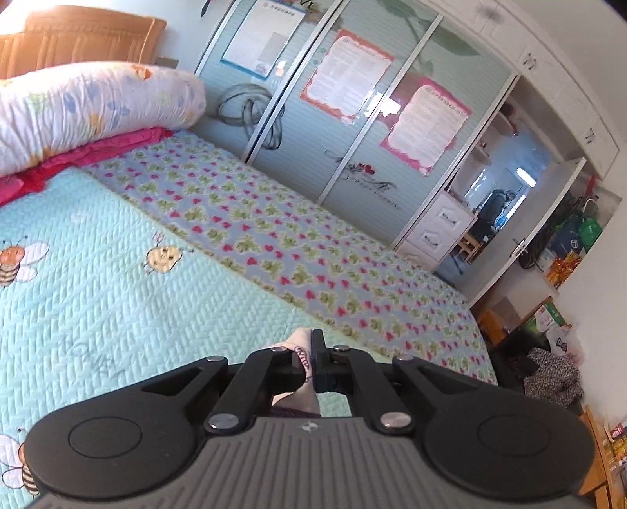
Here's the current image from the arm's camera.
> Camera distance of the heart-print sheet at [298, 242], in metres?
Roughly 0.972 metres.
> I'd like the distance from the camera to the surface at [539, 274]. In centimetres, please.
Roughly 194.7 centimetres.
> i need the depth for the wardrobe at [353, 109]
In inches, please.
Roughly 69.0 inches.
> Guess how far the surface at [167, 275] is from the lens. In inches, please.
Roughly 23.1 inches.
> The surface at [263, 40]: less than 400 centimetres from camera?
Yes.
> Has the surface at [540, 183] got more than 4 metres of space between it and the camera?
No.
